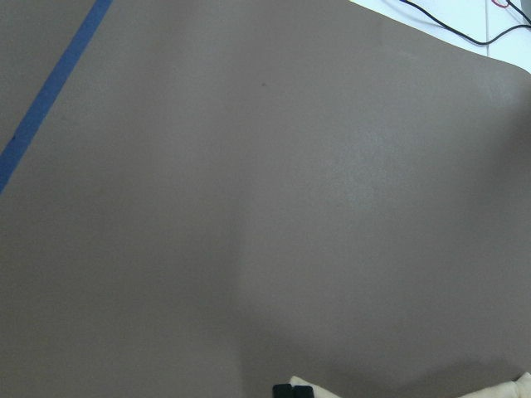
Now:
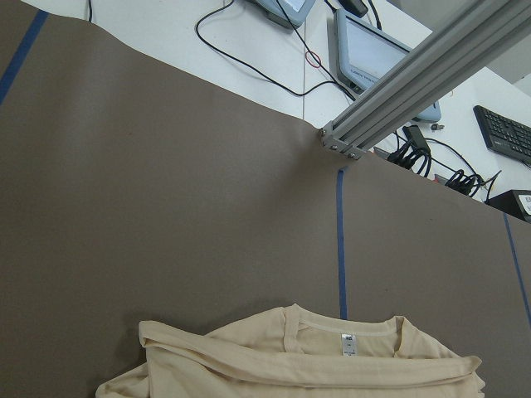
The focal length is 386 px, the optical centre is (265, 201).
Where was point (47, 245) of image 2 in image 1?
[139, 250]
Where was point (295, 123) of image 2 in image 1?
[502, 70]
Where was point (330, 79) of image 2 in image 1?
[524, 21]
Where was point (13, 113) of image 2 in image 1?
[105, 52]
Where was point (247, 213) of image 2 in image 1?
[439, 210]
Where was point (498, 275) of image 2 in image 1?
out of view
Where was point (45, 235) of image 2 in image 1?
[137, 232]
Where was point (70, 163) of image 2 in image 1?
[179, 125]
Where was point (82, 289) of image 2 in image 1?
[187, 325]
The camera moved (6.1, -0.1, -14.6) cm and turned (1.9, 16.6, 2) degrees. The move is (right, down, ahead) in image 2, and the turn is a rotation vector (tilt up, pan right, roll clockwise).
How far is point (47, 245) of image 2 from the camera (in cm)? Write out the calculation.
In image 1: (139, 250)
Lens distortion: small
With the camera's turn undone = (139, 250) rotated by (-1.9, -16.6, -2) degrees = (-1, 279)
Shift in x = -1 − 47 = -48 px
Pixels from centre = -1 − 265 = -266 px
Depth = (focal length × move right − pixels from centre × move ahead) / shift = (386 × 6.1 − (-266) × (-14.6)) / (-48) = (2354.6 − 3883.6) / (-48) = -1529 / (-48) = 31.9 cm
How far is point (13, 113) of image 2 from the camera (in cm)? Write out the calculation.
In image 1: (105, 52)
Lens distortion: small
With the camera's turn undone = (105, 52) rotated by (-1.9, -16.6, -2) degrees = (-52, 49)
Shift in x = -52 − 13 = -65 px
Pixels from centre = -52 − 265 = -317 px
Depth = (focal length × move right − pixels from centre × move ahead) / shift = (386 × 6.1 − (-317) × (-14.6)) / (-65) = (2354.6 − 4628.2) / (-65) = -2273.6 / (-65) = 35.0 cm
